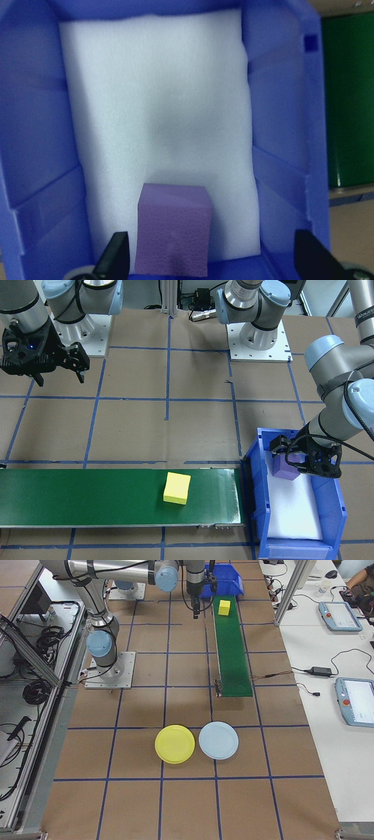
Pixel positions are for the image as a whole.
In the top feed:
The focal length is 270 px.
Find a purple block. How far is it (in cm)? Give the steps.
Location: (173, 237)
Opposite edges: (138, 228), (209, 232)
Size in the image = sqrt((209 - 138)^2 + (232 - 228)^2) = 71 px
Actual size ≈ 5.7 cm
Distance = focal length * actual size / size in the image = 270 * 5.7 / 71 = 21.7 cm
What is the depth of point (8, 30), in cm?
17.7
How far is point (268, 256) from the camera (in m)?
0.27
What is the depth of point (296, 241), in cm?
13.7
